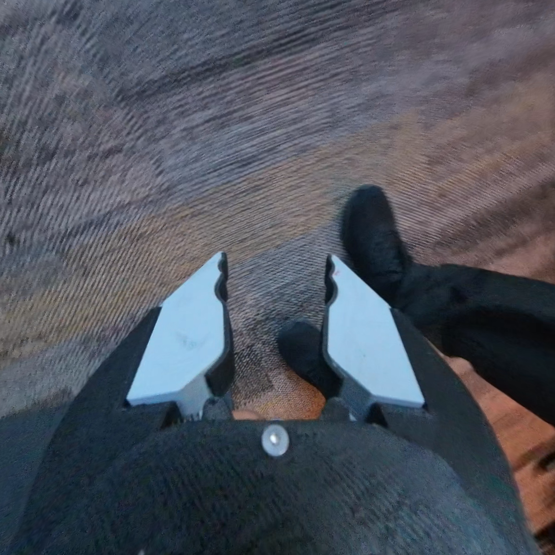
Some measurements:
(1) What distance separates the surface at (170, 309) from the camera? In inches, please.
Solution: 3.6in
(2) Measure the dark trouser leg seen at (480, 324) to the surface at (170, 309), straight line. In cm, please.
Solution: 46.0cm
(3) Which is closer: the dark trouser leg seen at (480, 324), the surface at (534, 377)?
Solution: the surface at (534, 377)
